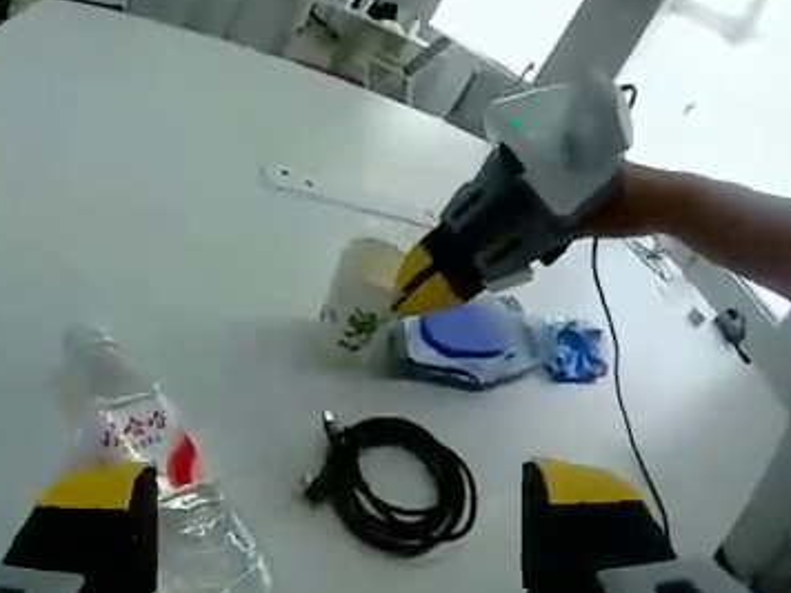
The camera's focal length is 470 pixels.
How wide must the gripper open to fit around the paper cup at (358, 314)?
(1) 2 in (2) 1 in
Answer: 1
Along whichever side is longest, how long is the paper cup at (358, 314)?
(1) 4 in (2) 2 in
Answer: 1
Looking at this photo, what's the depth of the paper cup at (358, 314)?
(1) 22 in (2) 13 in
Answer: 2
